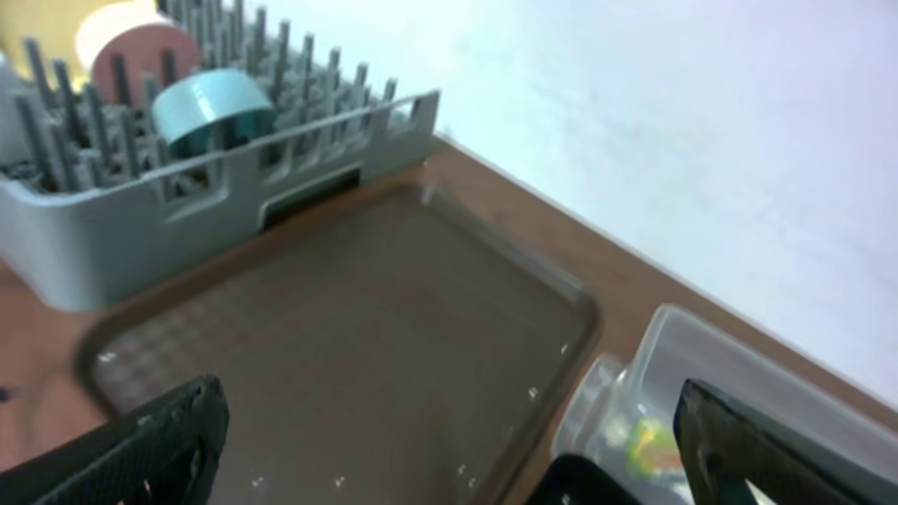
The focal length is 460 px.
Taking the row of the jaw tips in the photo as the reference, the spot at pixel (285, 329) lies above it.
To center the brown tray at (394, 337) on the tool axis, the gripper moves 4.7cm to the left and 16.9cm down.
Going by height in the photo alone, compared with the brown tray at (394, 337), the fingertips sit lower.
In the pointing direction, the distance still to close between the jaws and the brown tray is 26.8cm.
